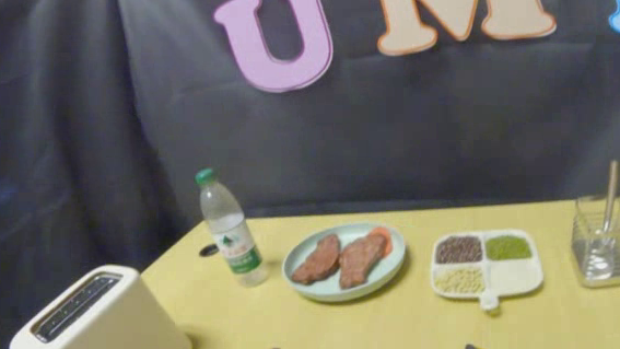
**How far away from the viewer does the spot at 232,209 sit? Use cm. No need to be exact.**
57 cm.

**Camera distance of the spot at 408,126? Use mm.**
675 mm.

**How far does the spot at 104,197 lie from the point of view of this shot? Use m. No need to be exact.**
0.88 m.

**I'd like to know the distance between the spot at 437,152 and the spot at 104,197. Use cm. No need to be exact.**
86 cm.

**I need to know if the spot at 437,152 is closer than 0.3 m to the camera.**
No.

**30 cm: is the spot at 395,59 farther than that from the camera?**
Yes.

